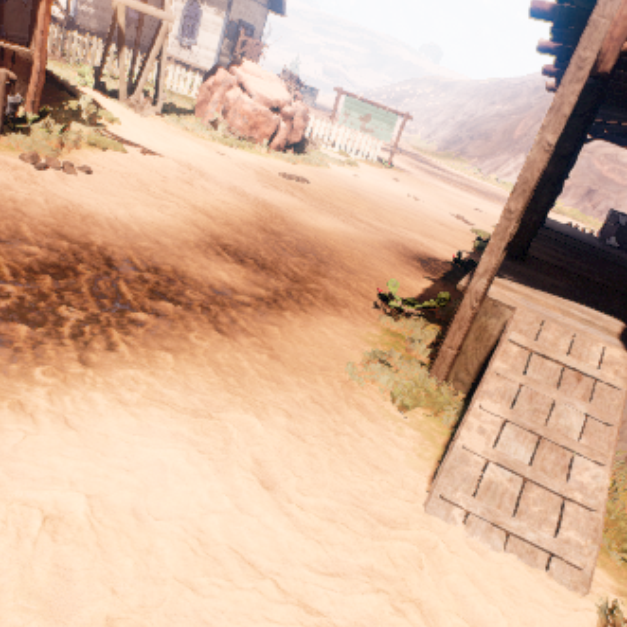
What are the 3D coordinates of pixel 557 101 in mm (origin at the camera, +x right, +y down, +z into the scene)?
(1906, -1624, 4829)

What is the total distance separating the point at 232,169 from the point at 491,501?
10.6m

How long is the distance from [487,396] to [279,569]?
7.64ft

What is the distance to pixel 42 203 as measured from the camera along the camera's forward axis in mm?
6919

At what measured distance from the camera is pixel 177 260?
669cm

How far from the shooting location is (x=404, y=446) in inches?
175

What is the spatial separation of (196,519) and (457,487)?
1.78m

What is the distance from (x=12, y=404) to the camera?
3.44 metres

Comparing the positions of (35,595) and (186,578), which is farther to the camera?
(186,578)

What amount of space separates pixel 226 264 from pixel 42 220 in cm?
194

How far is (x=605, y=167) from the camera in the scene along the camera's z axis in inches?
1830

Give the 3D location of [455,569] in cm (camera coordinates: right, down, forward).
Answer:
(80, 144, 325)

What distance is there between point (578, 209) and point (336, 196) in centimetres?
3546

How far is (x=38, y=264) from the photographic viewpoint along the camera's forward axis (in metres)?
5.42

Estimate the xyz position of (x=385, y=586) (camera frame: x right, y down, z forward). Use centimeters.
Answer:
(37, 141, 300)

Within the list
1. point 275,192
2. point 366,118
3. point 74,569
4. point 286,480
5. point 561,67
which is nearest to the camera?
point 74,569

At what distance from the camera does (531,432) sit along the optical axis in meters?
4.34

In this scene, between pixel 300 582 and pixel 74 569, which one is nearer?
pixel 74 569

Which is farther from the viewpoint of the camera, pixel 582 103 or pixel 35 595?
pixel 582 103

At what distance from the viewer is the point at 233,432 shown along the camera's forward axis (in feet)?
12.6

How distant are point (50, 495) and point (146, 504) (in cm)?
45

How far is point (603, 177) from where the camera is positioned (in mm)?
46094

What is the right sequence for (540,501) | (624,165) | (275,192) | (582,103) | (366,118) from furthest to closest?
(624,165)
(366,118)
(275,192)
(582,103)
(540,501)
